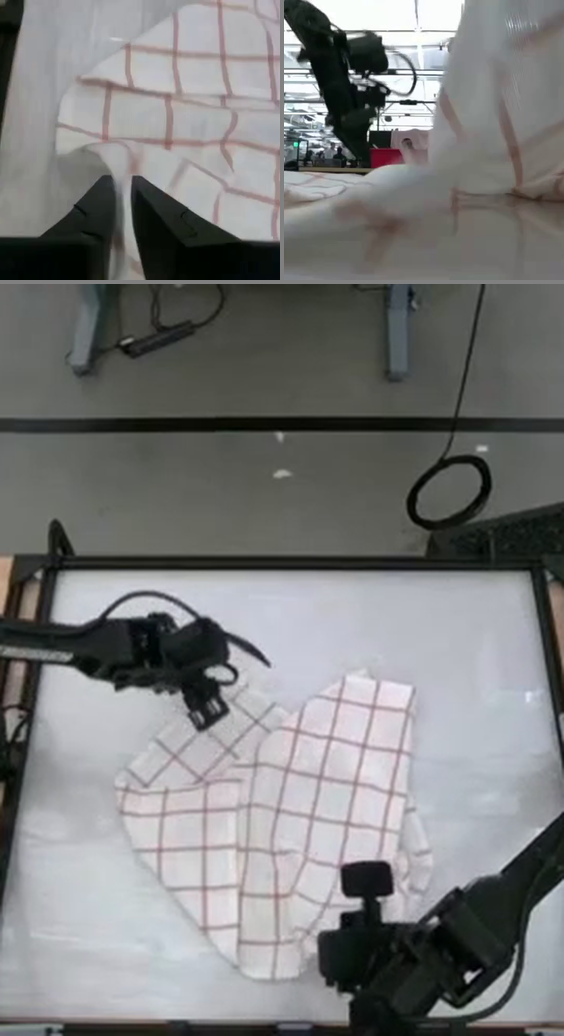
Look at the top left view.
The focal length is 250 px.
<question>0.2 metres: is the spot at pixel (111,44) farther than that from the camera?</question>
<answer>yes</answer>
